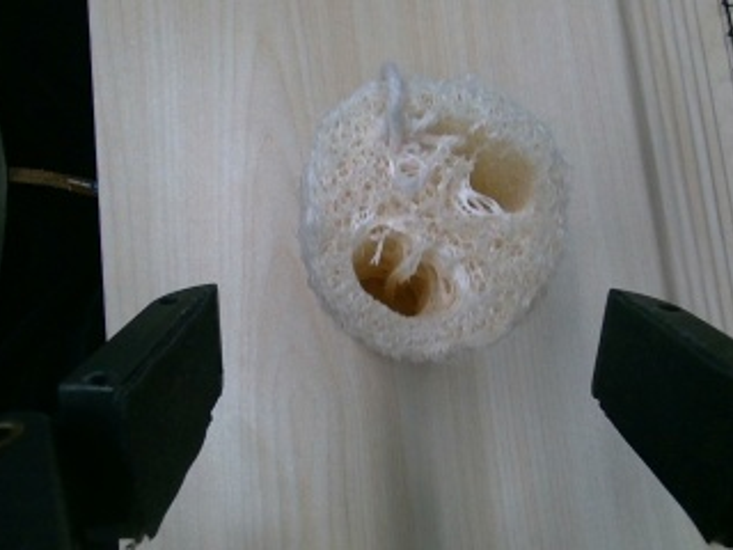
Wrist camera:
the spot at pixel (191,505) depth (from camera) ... 6.9in
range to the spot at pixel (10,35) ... 11.4in
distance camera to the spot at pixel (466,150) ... 4.2in
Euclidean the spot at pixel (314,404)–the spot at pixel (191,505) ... 2.2in
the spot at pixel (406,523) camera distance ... 6.9in
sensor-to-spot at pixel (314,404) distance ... 7.1in
